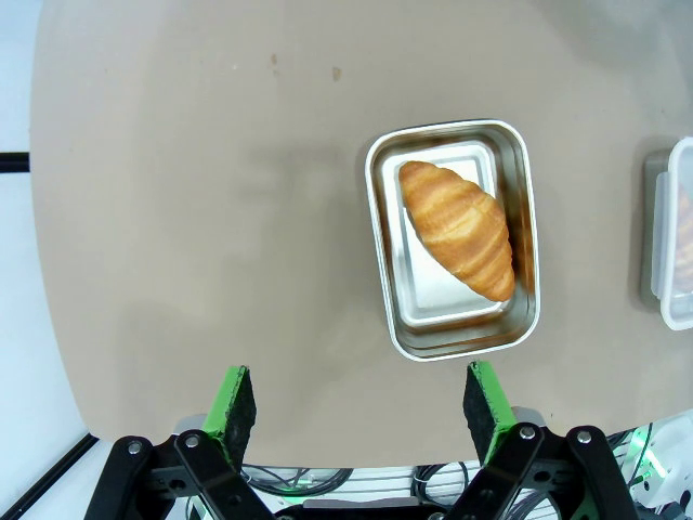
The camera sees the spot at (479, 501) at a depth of 3 inches.
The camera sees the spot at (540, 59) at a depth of 12 inches.
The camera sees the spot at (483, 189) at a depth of 13 inches.
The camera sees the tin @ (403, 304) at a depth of 14 inches.
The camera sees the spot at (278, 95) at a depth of 13 inches.
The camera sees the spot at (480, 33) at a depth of 12 inches.
